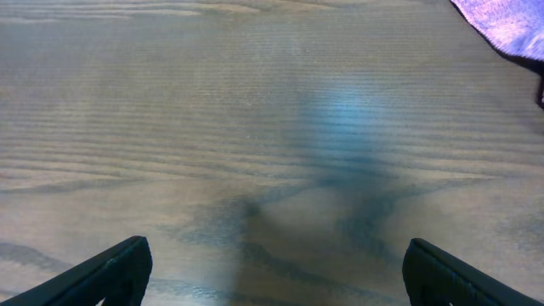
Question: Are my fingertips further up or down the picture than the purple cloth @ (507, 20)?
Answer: down

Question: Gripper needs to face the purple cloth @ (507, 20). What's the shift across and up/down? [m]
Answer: right 0.207 m; up 0.071 m

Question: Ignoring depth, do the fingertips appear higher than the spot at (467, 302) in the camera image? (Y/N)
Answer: Y

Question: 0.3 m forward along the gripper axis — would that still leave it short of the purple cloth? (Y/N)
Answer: N

